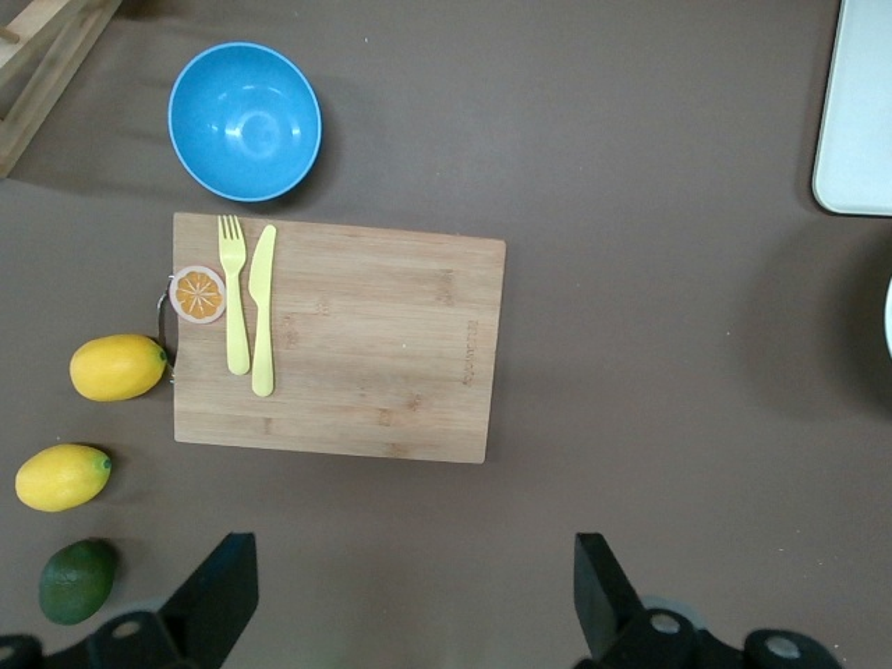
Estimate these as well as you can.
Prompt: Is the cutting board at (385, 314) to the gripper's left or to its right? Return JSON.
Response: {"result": "left"}

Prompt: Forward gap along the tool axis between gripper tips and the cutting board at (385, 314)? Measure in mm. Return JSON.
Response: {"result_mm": 392}

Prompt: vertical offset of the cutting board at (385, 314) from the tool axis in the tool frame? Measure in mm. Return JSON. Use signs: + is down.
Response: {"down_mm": -55}

